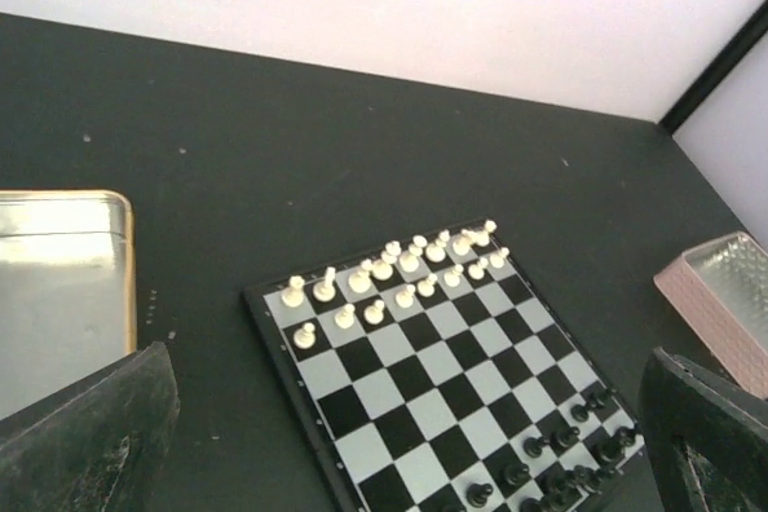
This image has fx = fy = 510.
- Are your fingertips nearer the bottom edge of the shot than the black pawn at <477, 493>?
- no
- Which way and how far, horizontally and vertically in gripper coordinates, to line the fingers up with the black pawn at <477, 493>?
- right by 0.048 m, then down by 0.268 m
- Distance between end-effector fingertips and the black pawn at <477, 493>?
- 0.317 m
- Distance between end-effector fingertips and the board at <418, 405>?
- 0.327 m
